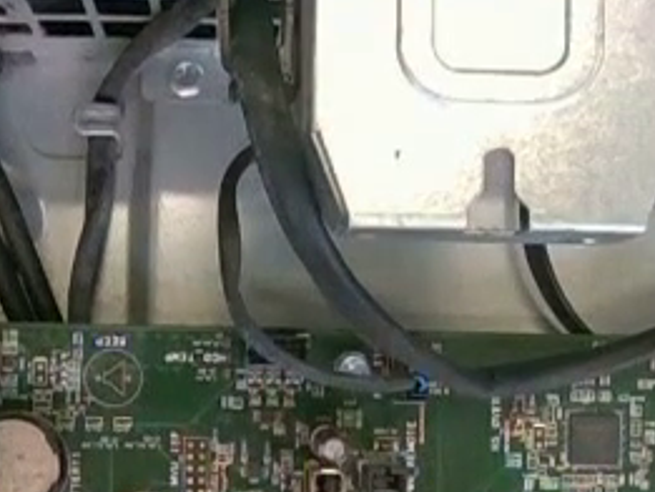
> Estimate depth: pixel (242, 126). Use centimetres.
23.0 cm.
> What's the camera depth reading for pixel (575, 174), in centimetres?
13.6 cm.
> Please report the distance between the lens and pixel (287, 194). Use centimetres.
14.5 cm.
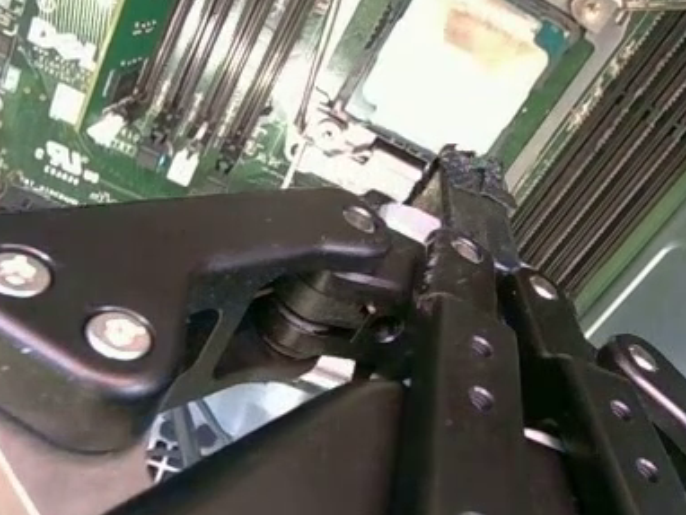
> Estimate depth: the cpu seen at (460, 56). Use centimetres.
19.6 cm.
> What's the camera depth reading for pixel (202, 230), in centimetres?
9.2 cm.
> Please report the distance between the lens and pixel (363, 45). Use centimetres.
20.5 cm.
